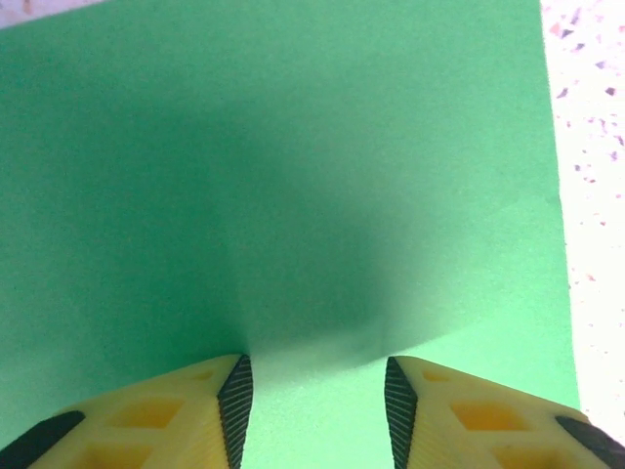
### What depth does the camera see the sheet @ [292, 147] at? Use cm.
8.1cm.

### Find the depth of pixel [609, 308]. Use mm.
112mm.

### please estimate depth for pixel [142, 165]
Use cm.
7.6cm.

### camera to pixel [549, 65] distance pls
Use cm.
8.8cm.

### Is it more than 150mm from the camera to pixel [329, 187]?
No.

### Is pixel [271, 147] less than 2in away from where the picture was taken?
No.

